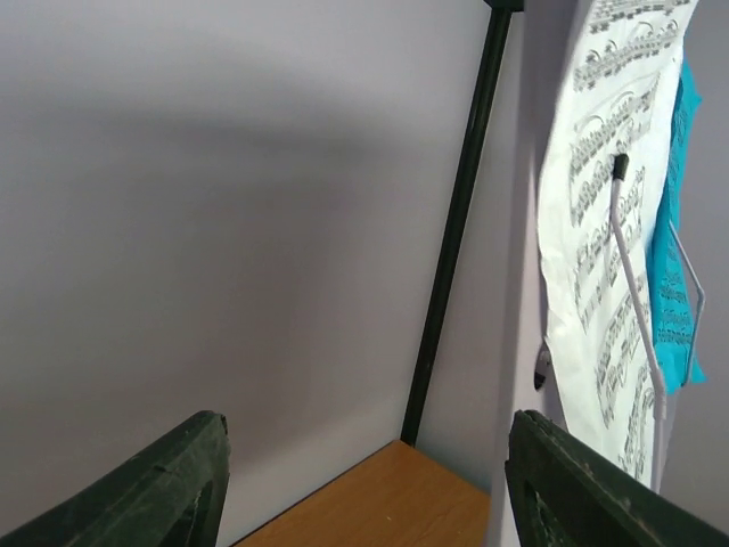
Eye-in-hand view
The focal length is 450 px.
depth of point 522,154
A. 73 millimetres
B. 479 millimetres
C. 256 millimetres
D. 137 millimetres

D.

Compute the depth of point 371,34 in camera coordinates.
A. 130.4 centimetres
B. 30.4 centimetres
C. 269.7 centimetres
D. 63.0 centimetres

D.

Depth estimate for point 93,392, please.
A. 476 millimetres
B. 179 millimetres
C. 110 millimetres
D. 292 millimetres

A.

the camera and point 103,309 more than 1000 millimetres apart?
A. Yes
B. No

B.

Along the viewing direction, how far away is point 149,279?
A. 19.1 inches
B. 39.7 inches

A.

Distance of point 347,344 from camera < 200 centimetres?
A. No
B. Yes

B.

